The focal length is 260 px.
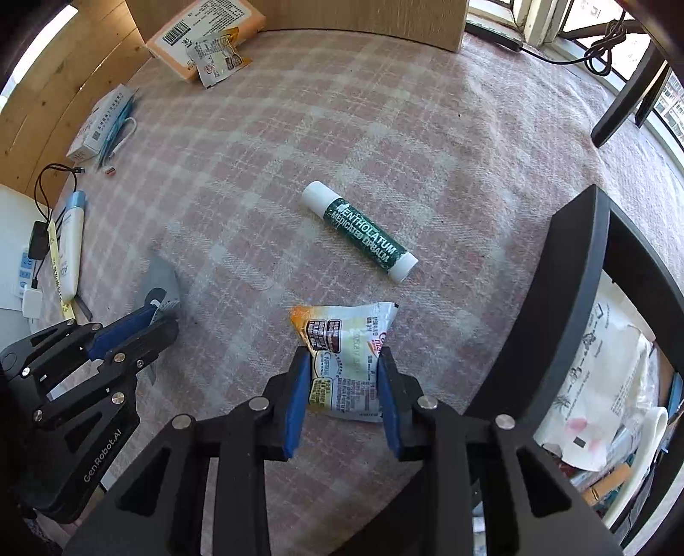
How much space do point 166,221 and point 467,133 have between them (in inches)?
8.71

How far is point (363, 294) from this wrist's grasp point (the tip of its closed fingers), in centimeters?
3.3

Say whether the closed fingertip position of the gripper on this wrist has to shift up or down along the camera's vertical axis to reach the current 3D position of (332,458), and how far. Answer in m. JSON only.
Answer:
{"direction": "down", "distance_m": 0.060}

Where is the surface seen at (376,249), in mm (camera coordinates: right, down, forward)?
(16, -17, 125)

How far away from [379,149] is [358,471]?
0.188 metres

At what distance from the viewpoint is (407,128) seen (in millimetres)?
142

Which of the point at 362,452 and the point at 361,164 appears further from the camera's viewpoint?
the point at 361,164

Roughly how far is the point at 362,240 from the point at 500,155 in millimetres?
108

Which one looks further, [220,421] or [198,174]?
[198,174]

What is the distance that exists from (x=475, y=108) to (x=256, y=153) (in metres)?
0.156

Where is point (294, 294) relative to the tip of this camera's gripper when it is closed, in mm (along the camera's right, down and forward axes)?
(-27, -31, 10)

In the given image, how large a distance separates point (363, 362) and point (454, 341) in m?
0.048

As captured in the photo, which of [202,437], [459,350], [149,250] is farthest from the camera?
[149,250]

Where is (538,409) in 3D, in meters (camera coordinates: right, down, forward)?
(0.073, 0.046, 0.070)

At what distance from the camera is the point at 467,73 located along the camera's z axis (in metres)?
0.141

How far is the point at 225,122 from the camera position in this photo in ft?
0.551

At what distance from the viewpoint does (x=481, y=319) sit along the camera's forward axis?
122 millimetres

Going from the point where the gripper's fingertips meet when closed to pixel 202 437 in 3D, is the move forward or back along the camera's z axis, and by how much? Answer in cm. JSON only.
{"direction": "back", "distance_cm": 6.7}

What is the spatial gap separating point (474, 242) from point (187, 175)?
0.673 feet

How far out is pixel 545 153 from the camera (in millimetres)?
125

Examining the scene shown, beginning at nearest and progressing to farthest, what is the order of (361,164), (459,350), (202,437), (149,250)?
(202,437), (459,350), (361,164), (149,250)

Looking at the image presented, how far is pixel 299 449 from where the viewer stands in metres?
0.128

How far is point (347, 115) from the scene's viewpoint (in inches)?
5.90

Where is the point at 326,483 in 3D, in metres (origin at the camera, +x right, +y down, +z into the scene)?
(-0.010, 0.116, 0.122)

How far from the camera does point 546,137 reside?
126mm

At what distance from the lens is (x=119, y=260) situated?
0.559 feet
